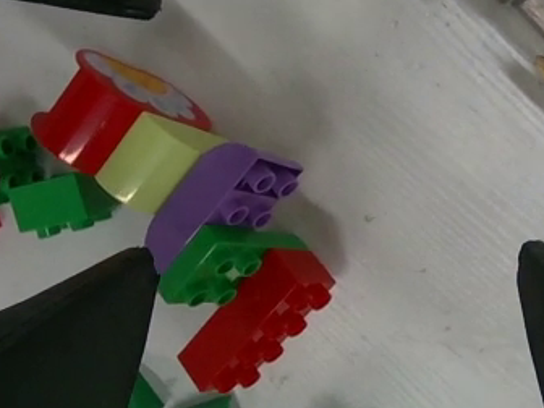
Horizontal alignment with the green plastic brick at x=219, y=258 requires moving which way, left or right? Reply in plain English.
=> Relative to the gripper, the green plastic brick at x=219, y=258 is on the left.
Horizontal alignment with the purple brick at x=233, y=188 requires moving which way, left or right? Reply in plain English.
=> Relative to the gripper, the purple brick at x=233, y=188 is on the left.
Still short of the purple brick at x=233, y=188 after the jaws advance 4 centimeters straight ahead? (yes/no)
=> yes
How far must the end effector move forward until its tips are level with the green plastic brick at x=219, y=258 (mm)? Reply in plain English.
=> Counting only the direction the gripper points, the green plastic brick at x=219, y=258 is ahead of the jaw tips by 43 millimeters.
